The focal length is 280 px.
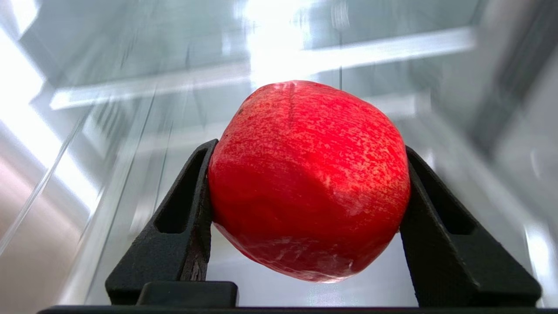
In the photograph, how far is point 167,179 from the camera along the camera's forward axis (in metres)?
0.396

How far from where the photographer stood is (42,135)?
304 millimetres

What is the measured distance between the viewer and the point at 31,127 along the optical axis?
0.297 m

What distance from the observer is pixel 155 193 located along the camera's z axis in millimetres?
390

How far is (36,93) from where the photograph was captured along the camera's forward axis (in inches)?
11.50

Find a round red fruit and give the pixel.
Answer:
(307, 179)

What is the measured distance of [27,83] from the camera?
0.284 meters

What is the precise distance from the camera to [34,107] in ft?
0.968
